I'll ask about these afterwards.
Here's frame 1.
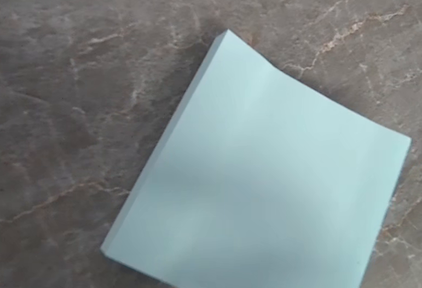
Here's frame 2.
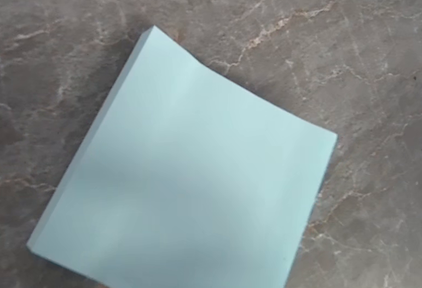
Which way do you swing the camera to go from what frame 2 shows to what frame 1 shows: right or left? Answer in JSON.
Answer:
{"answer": "left"}
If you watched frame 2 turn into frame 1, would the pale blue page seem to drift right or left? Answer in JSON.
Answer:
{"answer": "right"}
